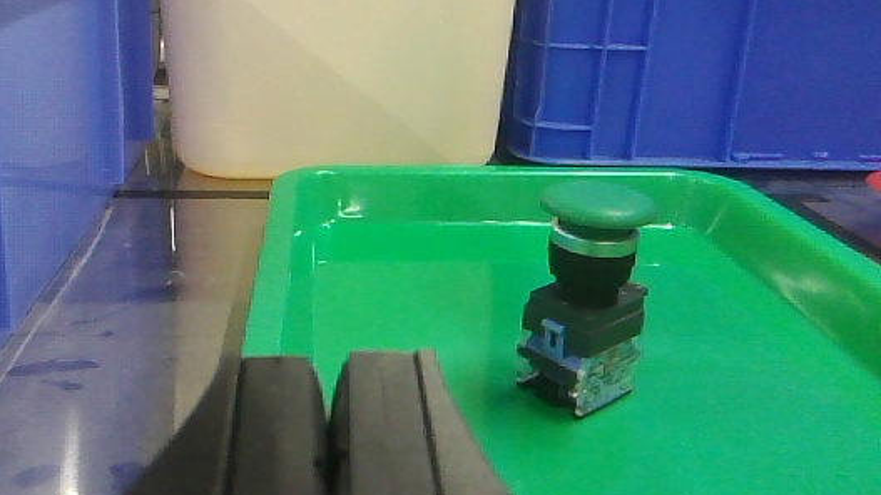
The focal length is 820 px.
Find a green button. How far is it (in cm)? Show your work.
Pixel: (600, 204)
Edge pixels: (542, 204), (654, 204)
Size in the image = 654 - 542 = 112 px
Actual size: about 3.7 cm
Distance from the camera = focal length * actual size / size in the image = 820 * 3.7 / 112 = 27.1 cm
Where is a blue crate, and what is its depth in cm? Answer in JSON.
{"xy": [677, 44], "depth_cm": 54.4}
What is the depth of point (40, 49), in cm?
35.6
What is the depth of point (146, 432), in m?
0.282
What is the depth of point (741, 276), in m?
0.403
